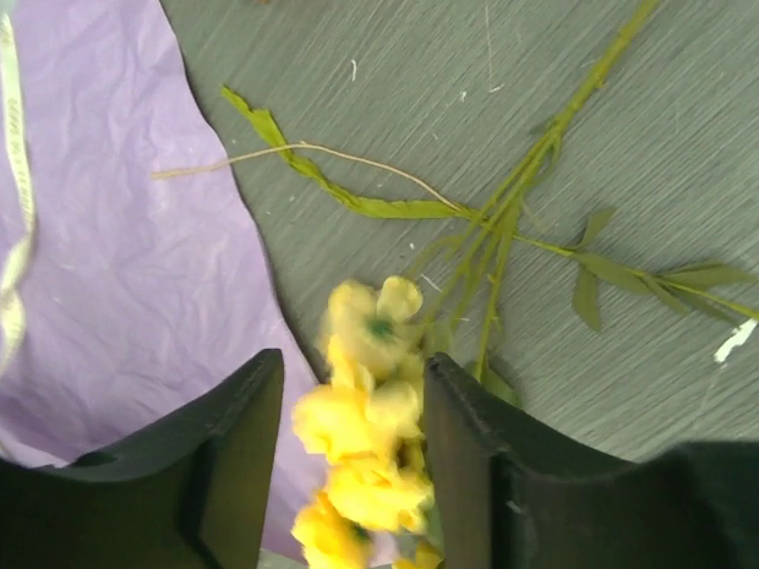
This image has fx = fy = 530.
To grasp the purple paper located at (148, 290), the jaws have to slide left.
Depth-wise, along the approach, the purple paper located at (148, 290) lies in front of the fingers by 0.193 meters.
